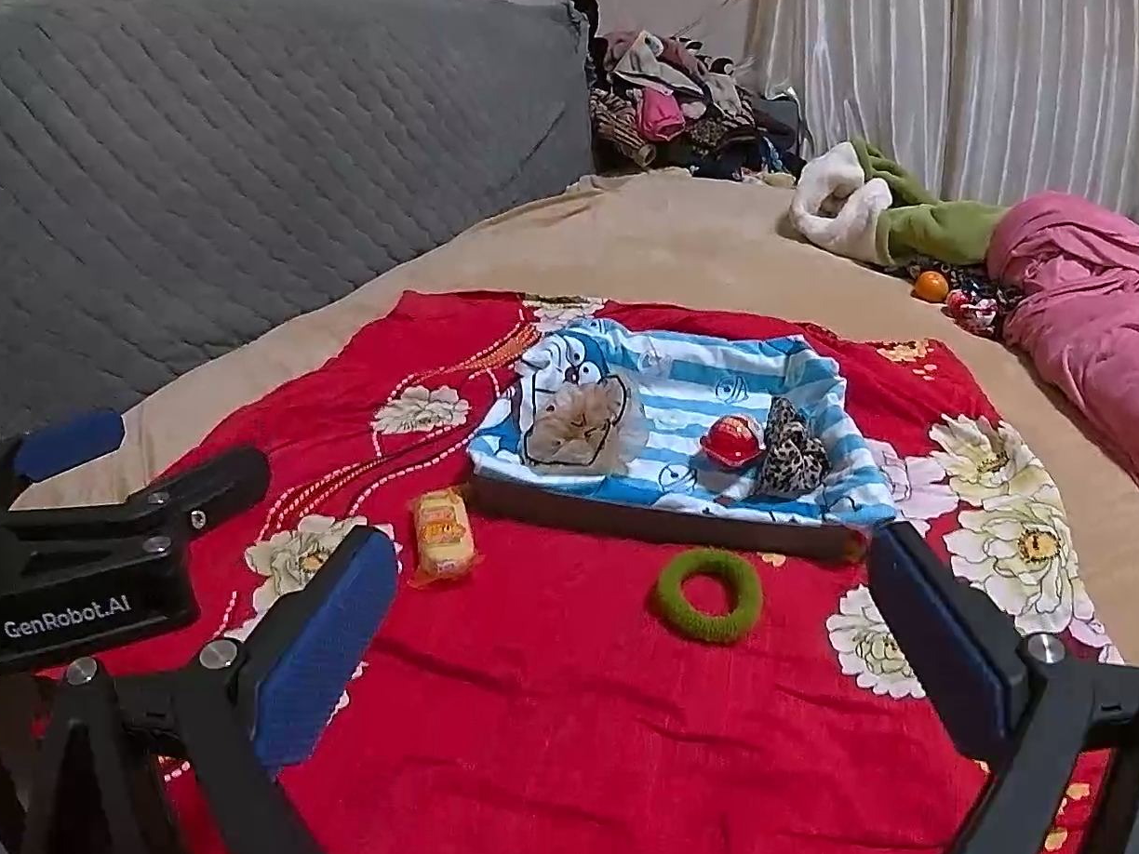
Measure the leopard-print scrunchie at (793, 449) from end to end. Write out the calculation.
Real size: about 7.2 cm
Edges: (788, 500), (803, 417)
Apparent size = sqrt((803 - 788)^2 + (500 - 417)^2) = 84 px
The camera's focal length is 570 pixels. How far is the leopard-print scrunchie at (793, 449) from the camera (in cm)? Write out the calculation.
Distance = focal length * real size / apparent size = 570 * 7.2 / 84 = 48.9 cm
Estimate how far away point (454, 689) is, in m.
0.290
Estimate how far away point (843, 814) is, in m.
0.218
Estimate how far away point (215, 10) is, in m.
0.554
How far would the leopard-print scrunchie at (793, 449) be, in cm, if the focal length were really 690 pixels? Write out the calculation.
Distance = focal length * real size / apparent size = 690 * 7.2 / 84 = 59.1 cm
